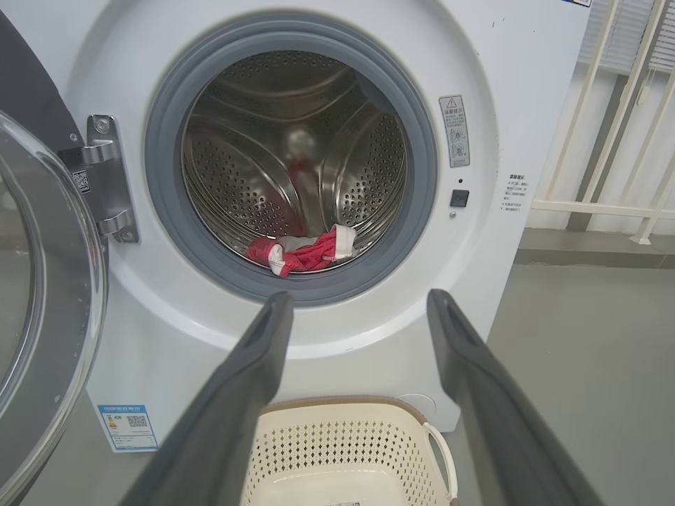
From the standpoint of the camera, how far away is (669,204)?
1.354 meters

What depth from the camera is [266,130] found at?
72.8 cm

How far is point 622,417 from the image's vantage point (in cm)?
68.9

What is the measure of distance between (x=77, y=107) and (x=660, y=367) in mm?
1323

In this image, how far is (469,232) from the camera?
1.492ft

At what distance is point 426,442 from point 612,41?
155.7 cm

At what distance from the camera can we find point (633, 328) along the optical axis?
1.009m

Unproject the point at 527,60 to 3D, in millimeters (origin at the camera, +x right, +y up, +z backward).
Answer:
(203, 207, -358)

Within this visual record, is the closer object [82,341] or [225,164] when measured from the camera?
[82,341]

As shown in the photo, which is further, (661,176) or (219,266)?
(661,176)

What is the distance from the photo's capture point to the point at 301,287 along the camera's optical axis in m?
0.484

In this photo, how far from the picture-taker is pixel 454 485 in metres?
0.404

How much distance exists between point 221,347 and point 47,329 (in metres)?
0.213

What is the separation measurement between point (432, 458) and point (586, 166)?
1.562 m

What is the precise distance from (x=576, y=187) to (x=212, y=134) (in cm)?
156.6

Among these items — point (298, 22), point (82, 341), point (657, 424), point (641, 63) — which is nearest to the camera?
point (82, 341)

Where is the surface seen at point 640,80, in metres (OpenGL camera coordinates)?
(1.153, 0.663, -1.221)

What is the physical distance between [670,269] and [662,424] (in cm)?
106.1

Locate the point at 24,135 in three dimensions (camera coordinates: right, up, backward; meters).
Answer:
(-0.188, 0.071, -0.213)

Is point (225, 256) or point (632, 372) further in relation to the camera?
point (632, 372)

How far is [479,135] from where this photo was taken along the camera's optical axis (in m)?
0.402

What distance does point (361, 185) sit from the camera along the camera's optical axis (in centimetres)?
75.3

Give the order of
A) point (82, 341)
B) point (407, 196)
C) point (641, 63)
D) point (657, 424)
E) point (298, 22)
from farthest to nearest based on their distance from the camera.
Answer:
point (641, 63)
point (657, 424)
point (407, 196)
point (298, 22)
point (82, 341)
